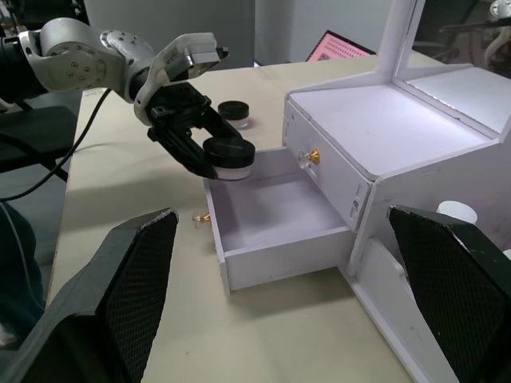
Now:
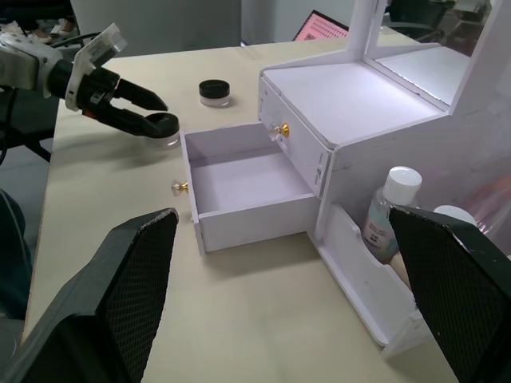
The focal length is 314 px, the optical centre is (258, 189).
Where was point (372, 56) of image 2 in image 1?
[402, 77]
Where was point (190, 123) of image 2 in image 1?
hidden
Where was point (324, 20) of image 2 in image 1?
[338, 40]
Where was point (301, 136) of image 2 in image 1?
[334, 164]
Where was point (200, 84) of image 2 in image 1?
[219, 106]
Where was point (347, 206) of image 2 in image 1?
[386, 241]
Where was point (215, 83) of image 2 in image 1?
[235, 104]
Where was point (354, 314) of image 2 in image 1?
[397, 364]
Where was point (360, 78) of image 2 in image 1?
[392, 101]
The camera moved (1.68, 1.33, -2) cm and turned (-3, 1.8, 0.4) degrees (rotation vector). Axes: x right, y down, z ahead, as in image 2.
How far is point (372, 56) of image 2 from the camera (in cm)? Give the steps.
Same point in image 1: (402, 77)
Lens distortion: small
Corrected for the turn = (402, 77) rotated by (3, -1.8, -0.4) degrees = (392, 59)
Disparity in x = 392 - 372 = 20 px
Pixels from centre = 392 - 258 = 134 px
Depth = (focal length * move right - pixels from centre * move ahead) / disparity = (314 * 1.68 - 134 * (-2)) / 20 = (527.52 - (-268)) / 20 = 795.52 / 20 = 39.8 cm
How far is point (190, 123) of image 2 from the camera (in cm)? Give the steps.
Same point in image 1: hidden, so can't triangulate
Depth ~ 49.5 cm
